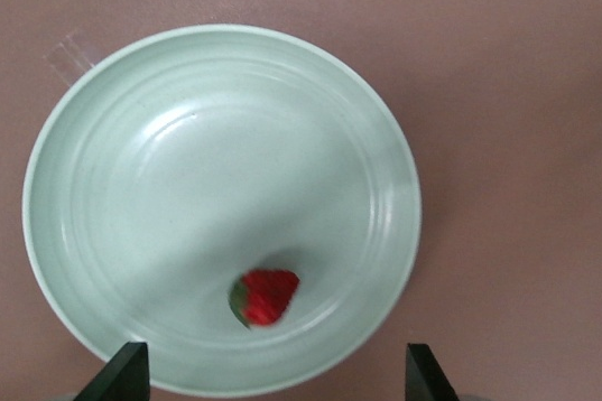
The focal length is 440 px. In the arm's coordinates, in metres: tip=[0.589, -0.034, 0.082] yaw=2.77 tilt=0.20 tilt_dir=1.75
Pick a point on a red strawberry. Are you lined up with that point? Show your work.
Red strawberry: pixel (259, 298)
Where the gripper would land: (271, 260)
Gap right in the image ≈ -0.007 m
Gap up in the image ≈ -0.010 m
Image right, in the arm's axes = (cos(yaw), sin(yaw)) = (cos(2.77), sin(2.77)) = (-0.932, 0.363)
Image up, in the arm's axes = (-sin(yaw), cos(yaw)) = (-0.363, -0.932)
Move = gap right · image right + gap up · image up = -0.007 · (-0.932, 0.363) + (-0.010) · (-0.363, -0.932) = (0.010, 0.007) m
Target = tip + move = (0.589, -0.034) + (0.010, 0.007) = (0.599, -0.027) m
Distance to move = √(0.010² + 0.007²) = 0.012 m
Lined up (within 0.02 m)? 0.012 < 0.02, so yes
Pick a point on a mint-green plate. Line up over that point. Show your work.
Mint-green plate: pixel (216, 152)
Where the gripper would land: (271, 260)
Gap right in the image ≈ -0.026 m
Gap up in the image ≈ 0.063 m
Image right, in the arm's axes = (cos(yaw), sin(yaw)) = (cos(2.77), sin(2.77)) = (-0.932, 0.363)
Image up, in the arm's axes = (-sin(yaw), cos(yaw)) = (-0.363, -0.932)
Move = gap right · image right + gap up · image up = -0.026 · (-0.932, 0.363) + 0.063 · (-0.363, -0.932) = (0.001, -0.068) m
Target = tip + move = (0.589, -0.034) + (0.001, -0.068) = (0.590, -0.102) m
Distance to move = √(0.001² + (-0.068)²) = 0.068 m
Lined up already (within 0.02 m)? 0.068 ≥ 0.02, so no
